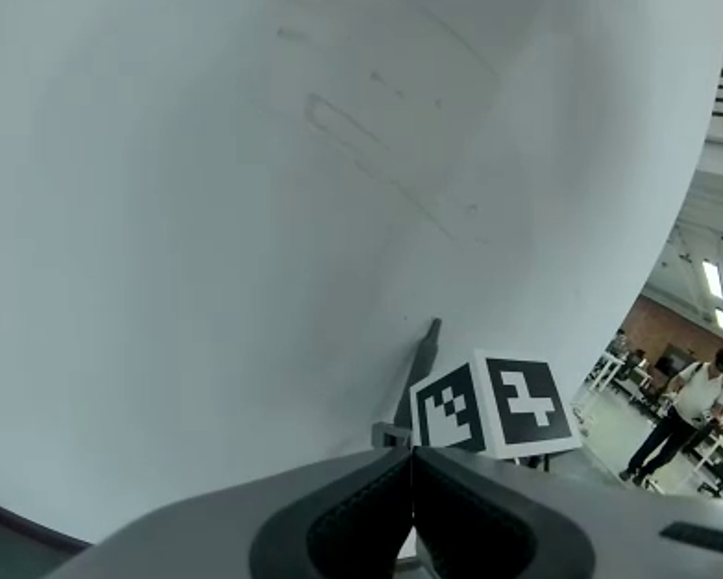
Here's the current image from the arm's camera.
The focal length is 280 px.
**Question:** What's the camera depth reading for the spot at pixel (513,158) in centimeters? Just the number.
**Answer:** 24.6

**Question:** What is the distance between the camera and the spot at pixel (339,139) in centimeters? Just the number.
**Answer:** 21.8

**Question:** How far off is the spot at pixel (304,200) from whoever took this picture in centimeters? Just the number.
**Answer:** 23.3

